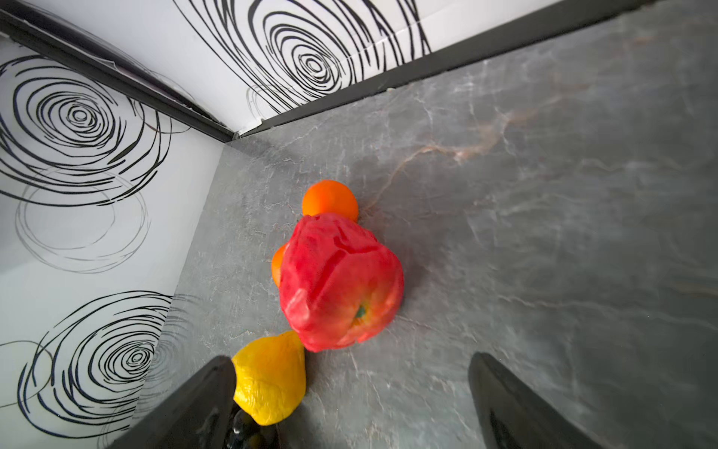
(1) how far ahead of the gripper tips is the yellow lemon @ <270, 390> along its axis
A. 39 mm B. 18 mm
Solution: A
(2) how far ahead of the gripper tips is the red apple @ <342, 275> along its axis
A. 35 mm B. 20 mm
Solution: A
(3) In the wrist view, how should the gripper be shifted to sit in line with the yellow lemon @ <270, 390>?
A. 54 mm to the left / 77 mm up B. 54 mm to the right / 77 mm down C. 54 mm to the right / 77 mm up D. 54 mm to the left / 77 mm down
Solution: D
